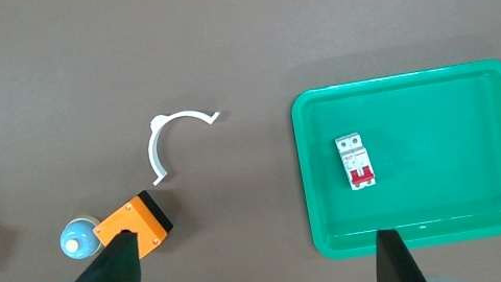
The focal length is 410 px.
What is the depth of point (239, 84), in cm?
63.3
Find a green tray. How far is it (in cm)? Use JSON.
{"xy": [440, 131], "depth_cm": 62.4}
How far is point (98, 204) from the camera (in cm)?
65.6
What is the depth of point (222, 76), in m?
0.633
